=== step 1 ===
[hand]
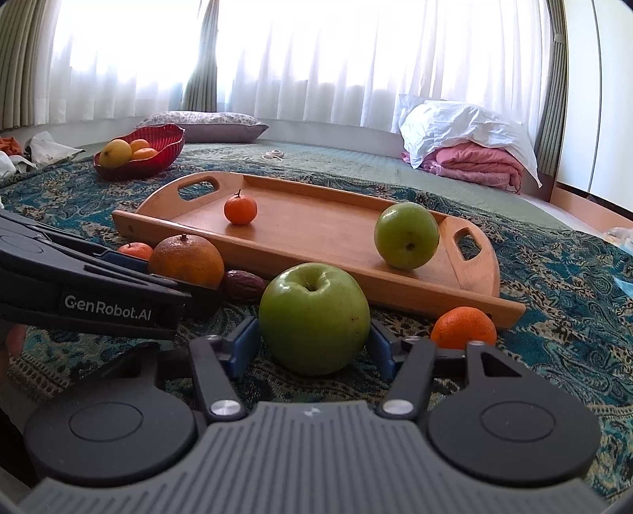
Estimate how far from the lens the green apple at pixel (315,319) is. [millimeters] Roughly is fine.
The green apple at pixel (315,319) sits about 111 millimetres away.

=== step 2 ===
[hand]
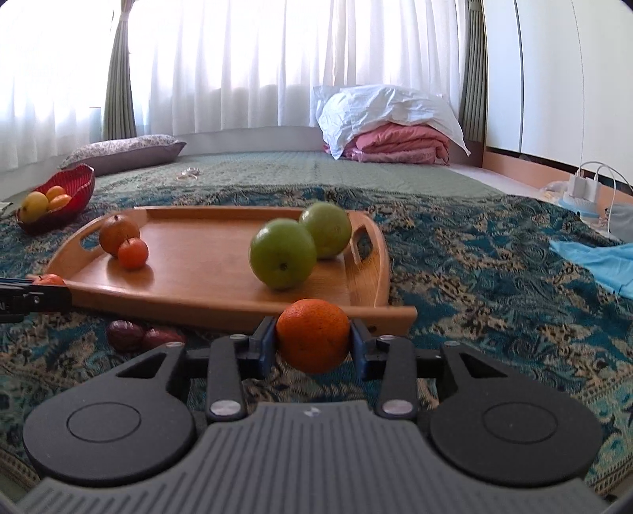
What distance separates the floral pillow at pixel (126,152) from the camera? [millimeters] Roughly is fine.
The floral pillow at pixel (126,152) sits about 1169 millimetres away.

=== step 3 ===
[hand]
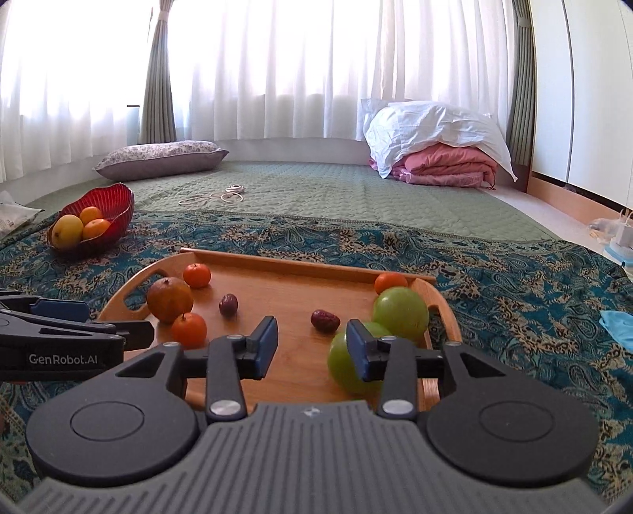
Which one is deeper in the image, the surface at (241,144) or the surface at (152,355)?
It's the surface at (241,144).

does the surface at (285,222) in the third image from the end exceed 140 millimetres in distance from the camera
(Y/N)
Y.

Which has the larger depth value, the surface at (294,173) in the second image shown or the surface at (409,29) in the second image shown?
It's the surface at (409,29) in the second image shown.

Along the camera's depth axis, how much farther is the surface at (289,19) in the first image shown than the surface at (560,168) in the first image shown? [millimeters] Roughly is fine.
Around 215 millimetres deeper.

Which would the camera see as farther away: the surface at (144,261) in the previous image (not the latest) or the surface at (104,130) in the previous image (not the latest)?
The surface at (104,130) in the previous image (not the latest) is farther.

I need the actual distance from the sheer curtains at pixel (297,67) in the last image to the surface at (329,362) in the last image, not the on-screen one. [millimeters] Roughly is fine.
Roughly 1681 millimetres.

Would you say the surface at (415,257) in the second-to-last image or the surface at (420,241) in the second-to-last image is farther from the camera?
I'd go with the surface at (420,241) in the second-to-last image.

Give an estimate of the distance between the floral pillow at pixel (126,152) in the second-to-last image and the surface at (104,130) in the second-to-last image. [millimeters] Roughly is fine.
Close to 491 millimetres.

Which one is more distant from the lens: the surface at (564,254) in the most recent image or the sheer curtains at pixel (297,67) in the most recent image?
The sheer curtains at pixel (297,67) in the most recent image is deeper.

